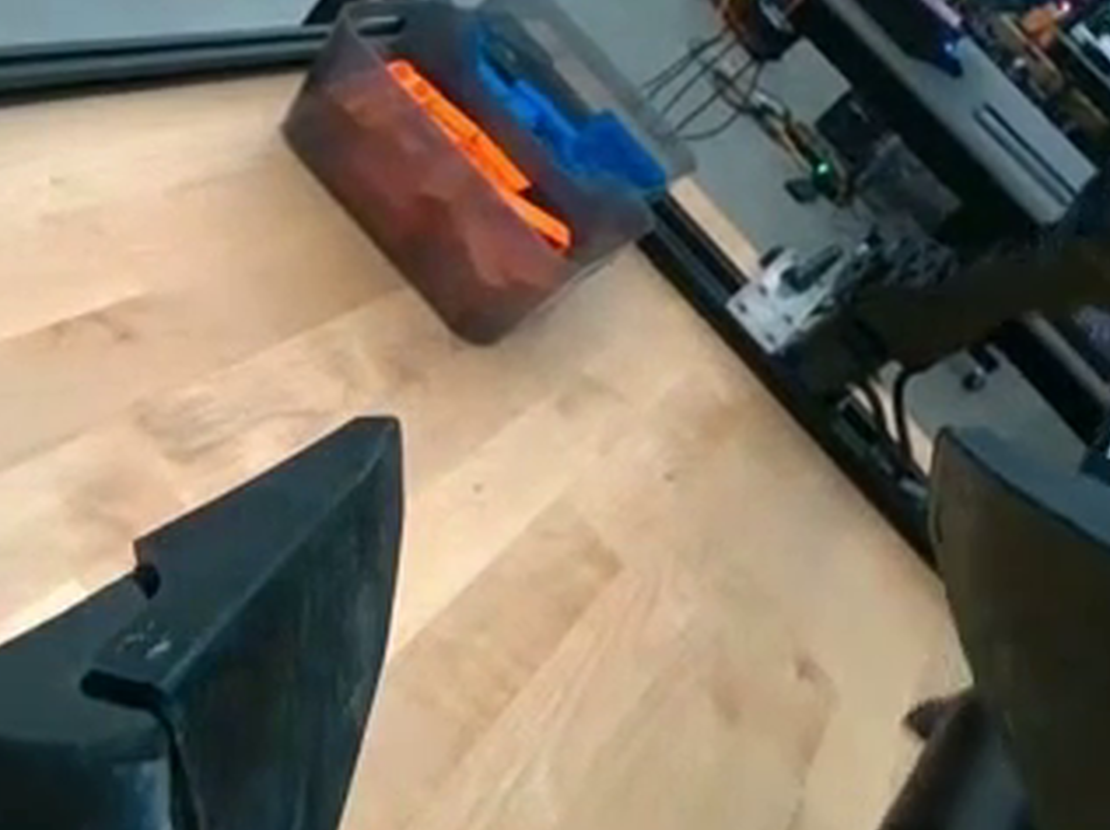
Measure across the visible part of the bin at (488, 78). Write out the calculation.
True span ≈ 20.8 cm
Edges: (359, 3), (594, 268)
Apparent span = √((594 - 359)² + (268 - 3)²) = 354 px
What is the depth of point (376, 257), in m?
0.629
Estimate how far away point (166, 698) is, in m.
0.061
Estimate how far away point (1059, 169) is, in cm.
138.7
